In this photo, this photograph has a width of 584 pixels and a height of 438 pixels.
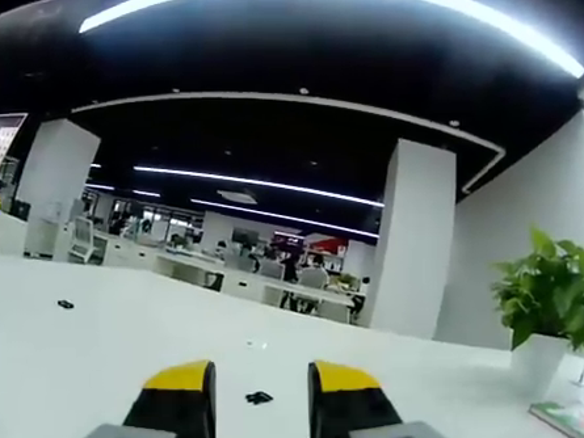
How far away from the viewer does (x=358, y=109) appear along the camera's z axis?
100.63 inches

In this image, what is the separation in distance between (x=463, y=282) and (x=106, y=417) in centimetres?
358.7

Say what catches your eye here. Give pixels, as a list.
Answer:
- potted plant [553,293]

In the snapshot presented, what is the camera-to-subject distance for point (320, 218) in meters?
4.513

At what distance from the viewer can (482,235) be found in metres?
2.733

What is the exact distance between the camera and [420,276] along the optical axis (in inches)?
97.10

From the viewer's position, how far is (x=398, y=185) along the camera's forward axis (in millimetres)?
2693

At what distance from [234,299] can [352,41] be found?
79.54 inches

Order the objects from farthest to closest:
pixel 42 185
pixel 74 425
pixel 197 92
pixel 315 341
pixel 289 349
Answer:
1. pixel 42 185
2. pixel 197 92
3. pixel 315 341
4. pixel 289 349
5. pixel 74 425

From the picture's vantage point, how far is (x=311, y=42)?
6.314 feet

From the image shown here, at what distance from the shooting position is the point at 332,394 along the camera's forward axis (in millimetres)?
78

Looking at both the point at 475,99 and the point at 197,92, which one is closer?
the point at 475,99

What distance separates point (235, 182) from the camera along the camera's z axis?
4548mm

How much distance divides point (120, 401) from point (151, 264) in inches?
105.52

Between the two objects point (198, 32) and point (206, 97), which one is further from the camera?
point (206, 97)

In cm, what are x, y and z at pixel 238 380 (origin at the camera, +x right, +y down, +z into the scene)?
(-6.6, 20.9, 30.8)

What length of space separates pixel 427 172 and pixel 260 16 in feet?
7.123

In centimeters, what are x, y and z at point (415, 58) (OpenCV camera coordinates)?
(100.0, -128.5, 176.4)
